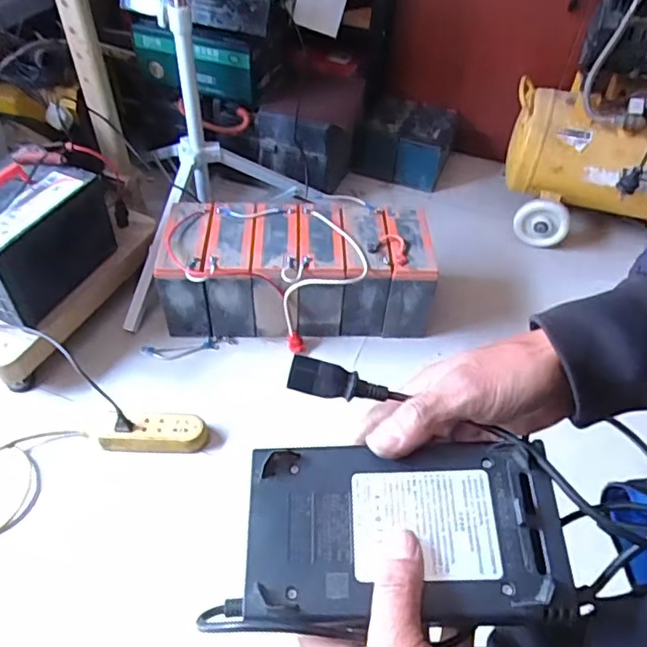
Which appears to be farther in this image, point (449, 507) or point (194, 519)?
point (194, 519)

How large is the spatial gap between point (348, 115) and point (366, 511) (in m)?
1.164

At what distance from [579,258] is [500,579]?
1044mm

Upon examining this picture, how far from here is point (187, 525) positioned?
85.5 cm

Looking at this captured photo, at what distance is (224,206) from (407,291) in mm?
353

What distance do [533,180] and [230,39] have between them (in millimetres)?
664

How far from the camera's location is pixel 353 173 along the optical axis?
53.52 inches

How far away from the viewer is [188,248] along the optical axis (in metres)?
0.941

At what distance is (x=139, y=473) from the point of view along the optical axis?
85.1 centimetres

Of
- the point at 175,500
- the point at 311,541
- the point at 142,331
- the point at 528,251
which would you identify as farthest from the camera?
the point at 528,251

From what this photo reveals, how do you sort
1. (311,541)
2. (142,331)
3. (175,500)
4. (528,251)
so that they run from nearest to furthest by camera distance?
(311,541)
(175,500)
(142,331)
(528,251)

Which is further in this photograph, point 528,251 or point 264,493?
point 528,251

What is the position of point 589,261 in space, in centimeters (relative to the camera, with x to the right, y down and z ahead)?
(56.3, -13.1, 119.6)

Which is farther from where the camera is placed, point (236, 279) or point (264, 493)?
point (236, 279)

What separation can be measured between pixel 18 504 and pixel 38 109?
774 millimetres

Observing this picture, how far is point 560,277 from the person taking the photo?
45.54 inches

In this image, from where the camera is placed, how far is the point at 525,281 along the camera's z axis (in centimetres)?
114.8

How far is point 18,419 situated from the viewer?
87.9cm

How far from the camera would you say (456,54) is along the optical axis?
4.420 feet

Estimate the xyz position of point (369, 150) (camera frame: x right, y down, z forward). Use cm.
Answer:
(10.7, -39.9, 130.8)

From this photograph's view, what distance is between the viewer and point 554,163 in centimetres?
111.0

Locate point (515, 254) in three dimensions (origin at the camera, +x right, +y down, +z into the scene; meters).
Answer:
(0.412, -0.149, 1.211)

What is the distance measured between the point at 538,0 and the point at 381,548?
1.278 m
